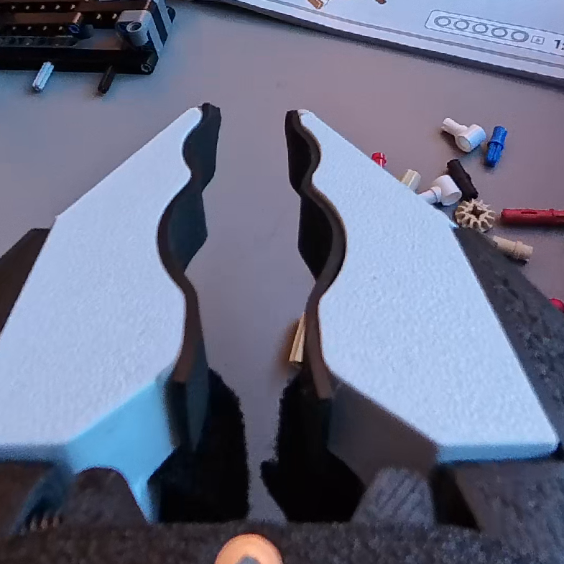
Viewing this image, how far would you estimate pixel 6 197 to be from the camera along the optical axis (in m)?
0.222

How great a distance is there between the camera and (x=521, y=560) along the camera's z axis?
0.187 ft

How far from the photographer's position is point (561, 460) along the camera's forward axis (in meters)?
0.069

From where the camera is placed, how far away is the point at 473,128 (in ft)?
0.689

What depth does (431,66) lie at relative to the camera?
23.7 cm

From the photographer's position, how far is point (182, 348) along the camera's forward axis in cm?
7.7

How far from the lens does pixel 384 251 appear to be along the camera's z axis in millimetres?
91
